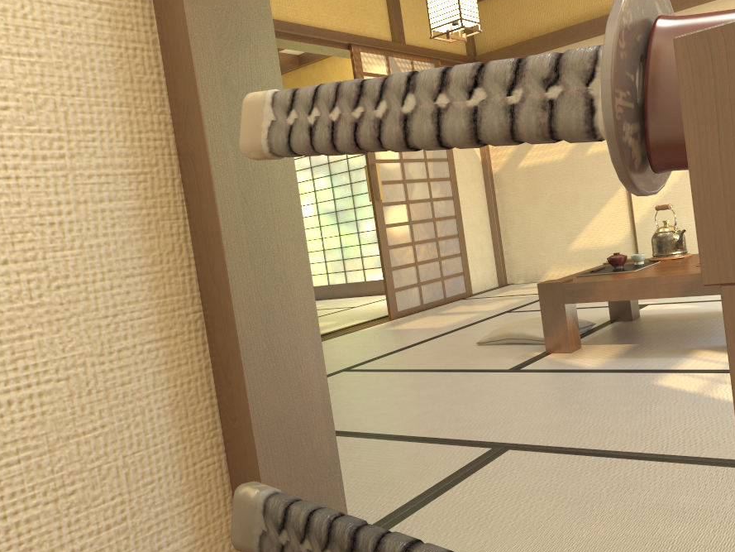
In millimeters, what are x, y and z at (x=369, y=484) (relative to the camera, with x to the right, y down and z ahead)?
(7, 594, 2083)

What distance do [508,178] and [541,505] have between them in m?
6.12

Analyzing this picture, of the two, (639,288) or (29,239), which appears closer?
(29,239)

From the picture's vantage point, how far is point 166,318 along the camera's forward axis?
3.72 feet

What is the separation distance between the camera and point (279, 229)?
1235 mm

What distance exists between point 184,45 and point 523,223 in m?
6.69

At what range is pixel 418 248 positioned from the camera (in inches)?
254

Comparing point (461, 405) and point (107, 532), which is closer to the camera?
point (107, 532)

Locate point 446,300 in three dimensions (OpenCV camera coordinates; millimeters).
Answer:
(726, 220, 6723)

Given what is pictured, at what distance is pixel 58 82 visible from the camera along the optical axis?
103 cm

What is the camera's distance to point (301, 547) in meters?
0.45

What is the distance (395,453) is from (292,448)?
1.18 meters

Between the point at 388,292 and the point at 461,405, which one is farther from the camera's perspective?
the point at 388,292

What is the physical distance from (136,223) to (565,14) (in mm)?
6711

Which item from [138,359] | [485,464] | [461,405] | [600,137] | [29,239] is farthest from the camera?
[461,405]

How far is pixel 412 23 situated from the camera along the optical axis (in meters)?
6.86

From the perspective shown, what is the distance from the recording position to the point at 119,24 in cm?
111

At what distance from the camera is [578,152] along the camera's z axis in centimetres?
710

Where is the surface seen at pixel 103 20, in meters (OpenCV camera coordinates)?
(-0.39, -0.38, 1.09)

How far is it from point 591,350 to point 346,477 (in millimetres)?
1808

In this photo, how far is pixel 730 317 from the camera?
0.61ft

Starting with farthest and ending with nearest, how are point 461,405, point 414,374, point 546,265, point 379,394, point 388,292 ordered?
point 546,265 → point 388,292 → point 414,374 → point 379,394 → point 461,405

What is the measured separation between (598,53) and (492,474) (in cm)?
185
